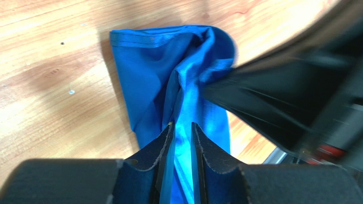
What's the approach-axis offset to the cloth at <171, 80> from the fingertips?
1. 0.8 inches
2. 0.4 inches
3. 0.1 inches
4. 0.2 inches
1.

Estimate the left/right move needed to align the gripper with the cloth at <171, 80>. In inches, please.
left 0.4 inches

